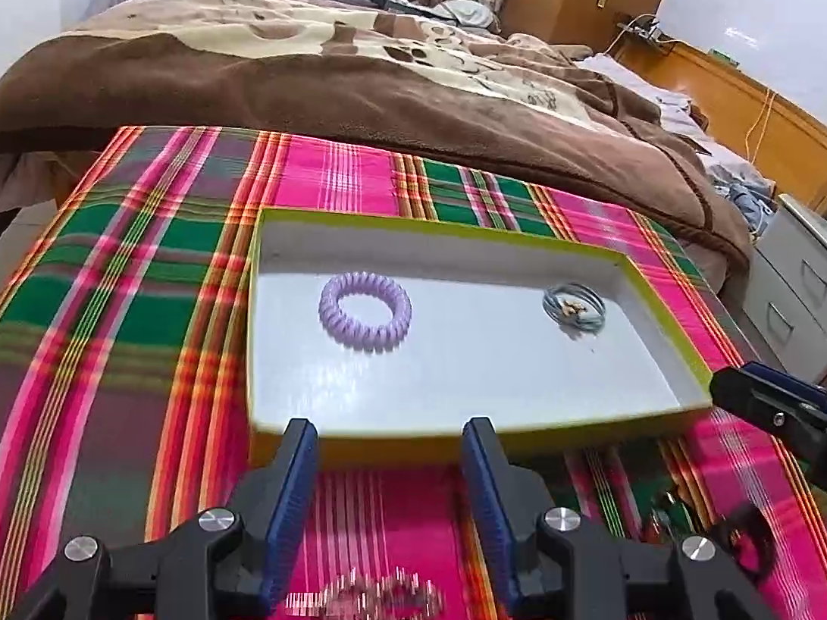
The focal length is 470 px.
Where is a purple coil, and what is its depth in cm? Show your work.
Location: (350, 331)
Edges: (319, 304), (410, 318)
Apparent span = √((410 - 319)² + (318 - 304)²) = 92 px
True span ≈ 5.1 cm
Depth = focal length × true span / apparent span = 470 × 5.1 / 92 = 26.1 cm
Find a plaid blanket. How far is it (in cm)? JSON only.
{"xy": [93, 410], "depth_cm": 17.5}
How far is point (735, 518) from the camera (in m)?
0.192
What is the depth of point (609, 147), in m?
0.885
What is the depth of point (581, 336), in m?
0.299
